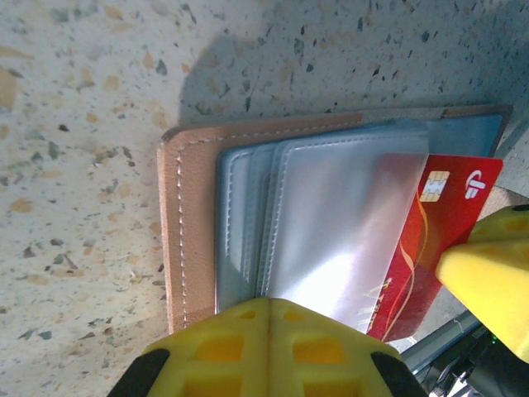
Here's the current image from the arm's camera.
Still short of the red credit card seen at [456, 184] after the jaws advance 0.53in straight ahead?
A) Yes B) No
A
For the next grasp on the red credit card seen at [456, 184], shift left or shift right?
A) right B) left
A
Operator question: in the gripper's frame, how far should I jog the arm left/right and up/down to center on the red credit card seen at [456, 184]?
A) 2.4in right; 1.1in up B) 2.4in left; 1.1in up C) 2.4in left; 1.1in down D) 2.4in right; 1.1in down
A
